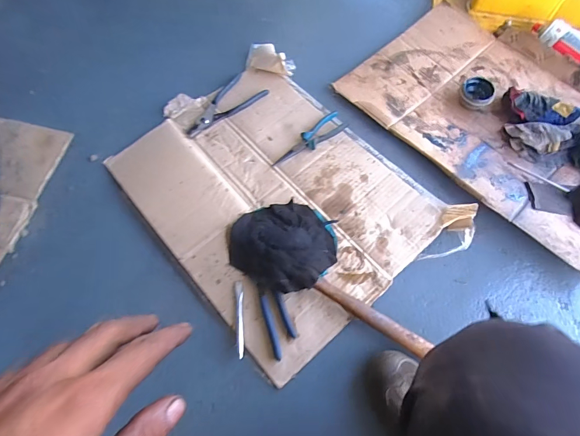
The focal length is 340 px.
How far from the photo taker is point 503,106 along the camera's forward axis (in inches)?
30.36

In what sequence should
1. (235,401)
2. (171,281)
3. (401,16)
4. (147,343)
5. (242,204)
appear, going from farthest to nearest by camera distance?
(401,16)
(242,204)
(171,281)
(235,401)
(147,343)

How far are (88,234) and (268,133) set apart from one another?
41.7 cm

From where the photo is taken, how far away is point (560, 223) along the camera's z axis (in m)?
0.642

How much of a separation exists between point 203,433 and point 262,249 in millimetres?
311

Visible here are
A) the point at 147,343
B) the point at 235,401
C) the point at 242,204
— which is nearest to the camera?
the point at 147,343

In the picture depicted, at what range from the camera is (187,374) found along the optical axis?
567mm

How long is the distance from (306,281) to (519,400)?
1.535ft

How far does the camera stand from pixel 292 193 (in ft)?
2.289

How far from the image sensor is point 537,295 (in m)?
0.628

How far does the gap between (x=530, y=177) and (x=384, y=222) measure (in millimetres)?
329

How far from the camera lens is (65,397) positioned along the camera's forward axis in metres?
0.153

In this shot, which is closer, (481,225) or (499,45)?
(481,225)

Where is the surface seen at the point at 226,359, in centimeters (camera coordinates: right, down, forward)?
(-10.8, 23.8, 57.8)

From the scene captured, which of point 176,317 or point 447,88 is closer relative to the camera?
point 176,317

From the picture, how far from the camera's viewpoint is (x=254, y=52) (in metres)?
0.839

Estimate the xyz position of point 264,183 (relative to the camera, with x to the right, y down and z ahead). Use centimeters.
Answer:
(-5.4, -7.3, 71.7)

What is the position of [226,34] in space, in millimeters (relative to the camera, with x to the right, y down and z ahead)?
(-190, -544, 1018)

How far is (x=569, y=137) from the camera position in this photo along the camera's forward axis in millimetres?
711

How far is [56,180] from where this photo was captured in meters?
0.740

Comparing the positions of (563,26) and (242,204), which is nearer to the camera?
(242,204)

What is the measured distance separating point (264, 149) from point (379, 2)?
62.6 centimetres

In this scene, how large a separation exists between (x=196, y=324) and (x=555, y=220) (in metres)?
0.692
